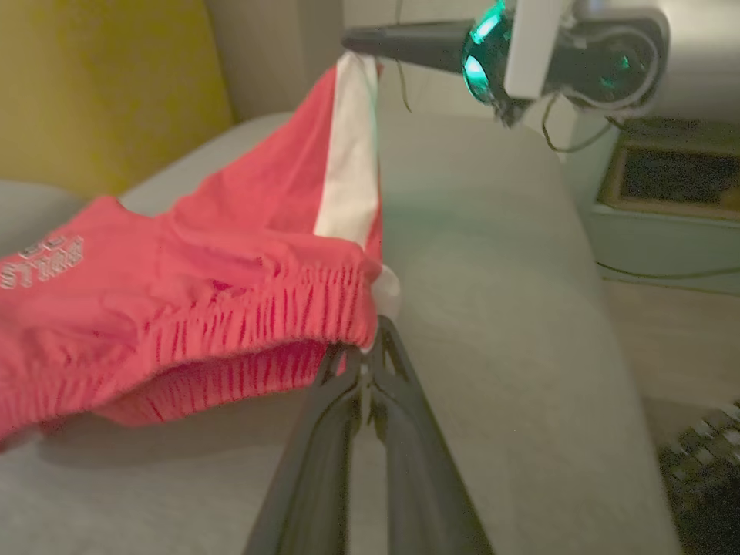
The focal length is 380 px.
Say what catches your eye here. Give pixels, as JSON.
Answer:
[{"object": "elastic waistband", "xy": [255, 316]}]

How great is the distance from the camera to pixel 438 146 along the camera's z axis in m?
0.54

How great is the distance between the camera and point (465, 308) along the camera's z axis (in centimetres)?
26.4

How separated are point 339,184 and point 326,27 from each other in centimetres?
68.8

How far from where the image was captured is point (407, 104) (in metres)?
0.91

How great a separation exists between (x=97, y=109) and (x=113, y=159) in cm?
6.9

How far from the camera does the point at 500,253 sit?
0.32 metres

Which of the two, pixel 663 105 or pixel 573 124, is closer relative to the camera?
pixel 663 105

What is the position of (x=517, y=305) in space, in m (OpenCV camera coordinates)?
(0.107, 0.020, 0.273)

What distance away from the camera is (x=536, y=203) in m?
0.40

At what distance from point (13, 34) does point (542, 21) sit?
2.060 ft

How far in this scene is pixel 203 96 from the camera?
665 millimetres

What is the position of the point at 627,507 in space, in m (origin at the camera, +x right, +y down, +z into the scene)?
(0.119, 0.107, 0.167)

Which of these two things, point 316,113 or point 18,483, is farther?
point 316,113

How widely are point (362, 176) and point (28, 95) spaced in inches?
22.38

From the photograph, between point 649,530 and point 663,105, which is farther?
point 663,105

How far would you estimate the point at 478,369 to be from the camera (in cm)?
22.4

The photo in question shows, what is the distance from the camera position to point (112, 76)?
0.51m
